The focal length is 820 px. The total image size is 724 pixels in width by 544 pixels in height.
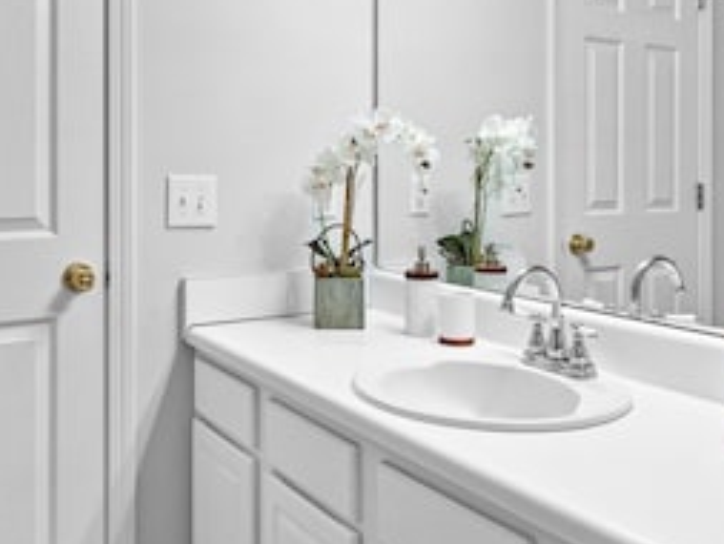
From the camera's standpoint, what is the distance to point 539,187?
1.81 m

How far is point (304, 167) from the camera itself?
211cm

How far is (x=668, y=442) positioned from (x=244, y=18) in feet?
4.40

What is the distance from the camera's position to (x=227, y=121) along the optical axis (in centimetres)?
197

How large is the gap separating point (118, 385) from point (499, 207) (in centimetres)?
96

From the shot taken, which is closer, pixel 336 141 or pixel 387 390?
pixel 387 390

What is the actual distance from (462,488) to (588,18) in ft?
3.25

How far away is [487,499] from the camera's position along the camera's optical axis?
1.12m

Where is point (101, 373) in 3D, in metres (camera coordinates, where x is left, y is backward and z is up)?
(0.59, -1.87, -0.22)

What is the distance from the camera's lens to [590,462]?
1154mm

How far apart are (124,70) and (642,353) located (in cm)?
123

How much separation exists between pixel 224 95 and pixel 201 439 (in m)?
0.82

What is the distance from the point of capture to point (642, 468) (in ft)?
3.75

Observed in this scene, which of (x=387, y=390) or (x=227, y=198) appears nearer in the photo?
(x=387, y=390)

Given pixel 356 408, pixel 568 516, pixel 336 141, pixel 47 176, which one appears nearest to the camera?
pixel 568 516

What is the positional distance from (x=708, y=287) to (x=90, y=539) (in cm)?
140

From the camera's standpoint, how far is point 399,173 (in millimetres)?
2167

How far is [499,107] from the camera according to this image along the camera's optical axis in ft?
6.17

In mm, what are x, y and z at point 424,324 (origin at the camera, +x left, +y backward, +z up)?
(-137, -1916, -110)

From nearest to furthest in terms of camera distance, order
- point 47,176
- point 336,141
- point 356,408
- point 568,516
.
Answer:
point 568,516 → point 356,408 → point 47,176 → point 336,141

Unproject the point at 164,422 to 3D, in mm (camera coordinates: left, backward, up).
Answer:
(474, -1985, -345)

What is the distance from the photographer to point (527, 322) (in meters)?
1.79
